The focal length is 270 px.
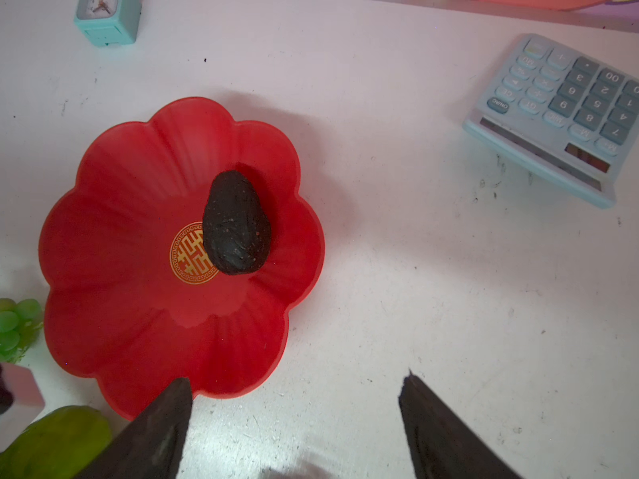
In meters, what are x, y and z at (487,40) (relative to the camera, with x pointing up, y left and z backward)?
(0.197, -0.178, -0.299)

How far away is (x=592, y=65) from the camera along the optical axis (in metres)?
0.269

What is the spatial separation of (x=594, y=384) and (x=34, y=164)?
59.5cm

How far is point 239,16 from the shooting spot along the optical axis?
323 millimetres

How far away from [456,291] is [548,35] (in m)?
0.272

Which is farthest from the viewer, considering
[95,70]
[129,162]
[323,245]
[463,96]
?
[95,70]

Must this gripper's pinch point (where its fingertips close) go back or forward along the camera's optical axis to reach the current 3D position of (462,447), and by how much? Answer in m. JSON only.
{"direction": "back", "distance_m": 0.029}

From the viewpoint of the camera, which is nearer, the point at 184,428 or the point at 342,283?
the point at 184,428

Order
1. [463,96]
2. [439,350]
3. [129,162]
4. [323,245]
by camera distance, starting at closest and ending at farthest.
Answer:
[323,245]
[439,350]
[129,162]
[463,96]

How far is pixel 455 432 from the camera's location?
7.1 cm

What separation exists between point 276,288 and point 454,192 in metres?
0.189

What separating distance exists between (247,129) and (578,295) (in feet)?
1.041

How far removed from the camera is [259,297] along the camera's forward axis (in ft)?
0.792

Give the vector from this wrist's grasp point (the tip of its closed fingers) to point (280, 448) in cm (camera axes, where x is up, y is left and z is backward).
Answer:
(-11.7, 2.7, -13.4)

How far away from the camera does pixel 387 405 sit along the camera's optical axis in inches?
9.18

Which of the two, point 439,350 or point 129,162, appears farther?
point 129,162

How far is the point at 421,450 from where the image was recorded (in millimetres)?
85

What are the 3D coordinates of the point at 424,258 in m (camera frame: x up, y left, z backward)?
(-0.016, -0.096, -0.256)

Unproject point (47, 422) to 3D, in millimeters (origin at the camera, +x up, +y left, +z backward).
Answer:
(-136, 217, -197)

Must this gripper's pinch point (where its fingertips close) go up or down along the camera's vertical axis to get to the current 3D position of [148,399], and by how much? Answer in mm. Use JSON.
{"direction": "down", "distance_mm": 65}

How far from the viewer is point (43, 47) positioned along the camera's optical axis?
0.330 meters

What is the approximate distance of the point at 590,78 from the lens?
264 millimetres

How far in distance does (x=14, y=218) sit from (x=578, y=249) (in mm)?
579

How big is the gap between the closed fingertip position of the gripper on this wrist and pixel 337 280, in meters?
0.162

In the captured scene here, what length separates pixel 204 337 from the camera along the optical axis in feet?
0.784

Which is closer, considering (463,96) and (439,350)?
(439,350)

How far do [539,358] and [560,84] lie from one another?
0.229 metres
